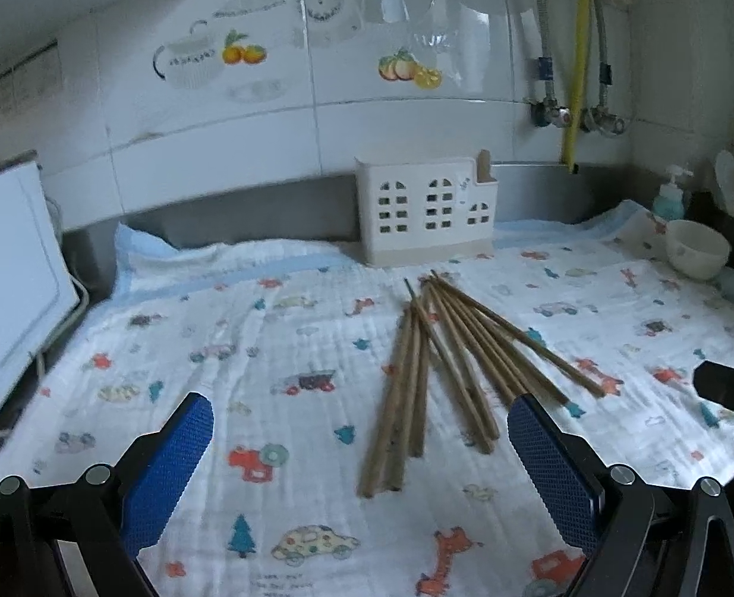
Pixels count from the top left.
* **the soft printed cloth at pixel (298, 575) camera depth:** 162 millimeters.
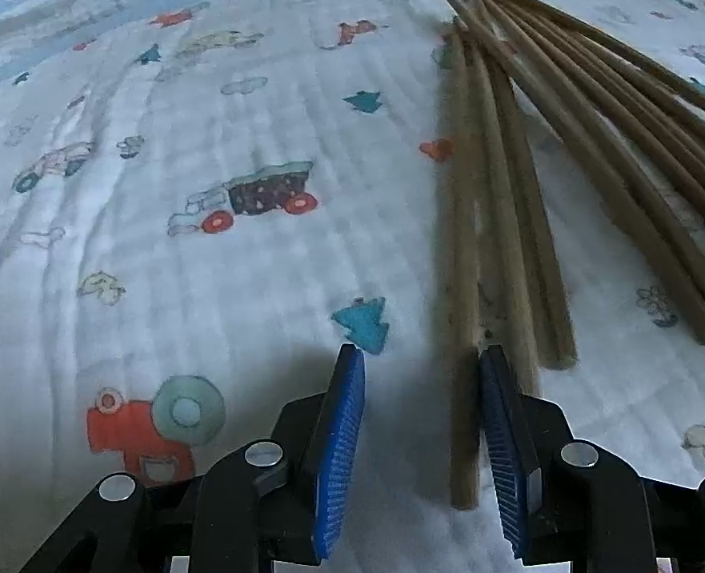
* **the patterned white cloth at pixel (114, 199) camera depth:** 181 millimeters.
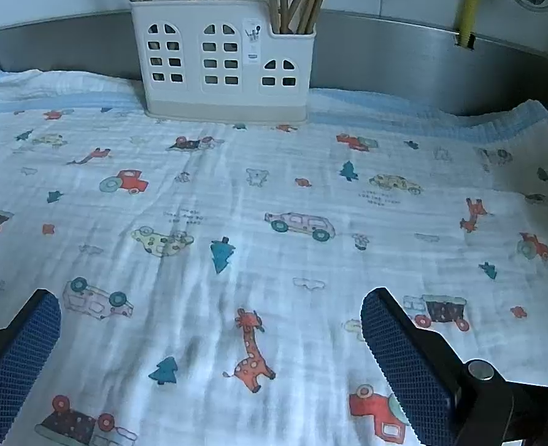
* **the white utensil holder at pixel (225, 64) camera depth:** 365 millimeters.
